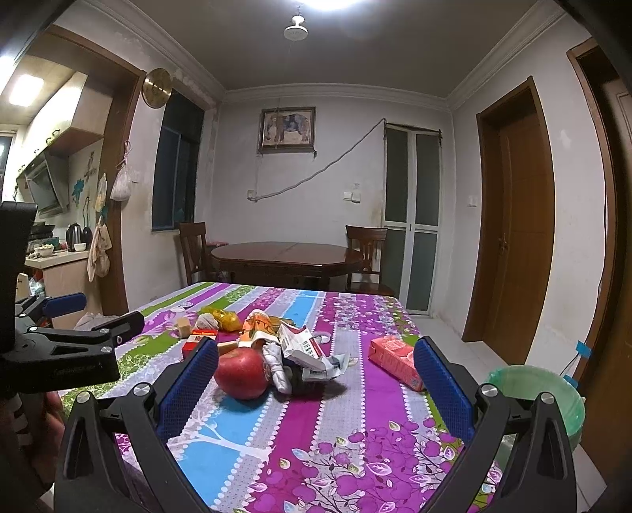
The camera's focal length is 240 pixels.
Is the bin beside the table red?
No, it's green.

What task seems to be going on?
Tidying or picking up tabletop items.

What's the as-the-crow-flies distance from point (x=231, y=122) to the pink carton at (x=397, y=362), in meters?
2.90

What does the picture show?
A gripper with blue pads reaches over a table with a colorful patterned cloth, holding a red round fruit, packets and other small items, in a room with a wooden dining table and doors behind.

